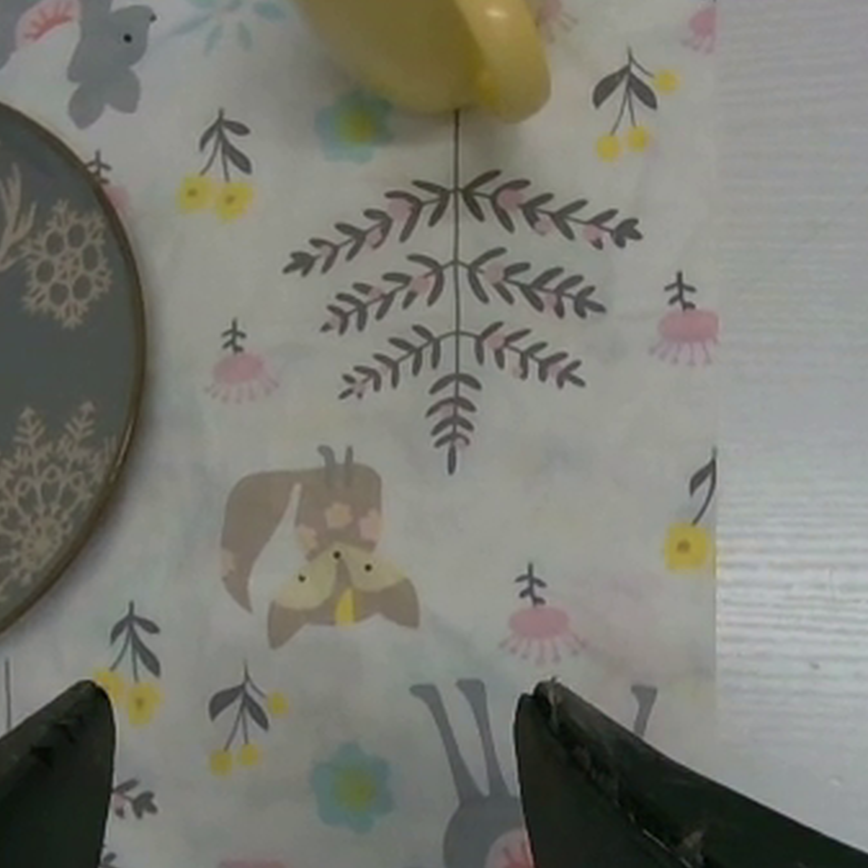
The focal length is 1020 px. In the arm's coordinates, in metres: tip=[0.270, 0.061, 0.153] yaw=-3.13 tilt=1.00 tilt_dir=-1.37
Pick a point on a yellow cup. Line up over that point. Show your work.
Yellow cup: at (421, 9)
Going straight down, the gripper lands at: (475, 689)
Offset right in the image ~ 0.003 m
Offset up in the image ~ 0.170 m
Image right, in the arm's axes = (cos(yaw), sin(yaw)) = (cos(-3.13), sin(-3.13)) = (-1.000, -0.012)
Image up, in the arm's axes = (-sin(yaw), cos(yaw)) = (0.012, -1.000)
Move = offset right * image right + offset up * image up = 0.003 * (-1.000, -0.012) + 0.170 * (0.012, -1.000) = (-0.001, -0.170) m
Goal = tip + move = (0.270, 0.061) + (-0.001, -0.170) = (0.269, -0.109) m
Length of the move = sqrt((-0.001)**2 + (-0.170)**2) = 0.170 m
Lined up before moving (within 0.02 m)? 0.170 >= 0.02, so no
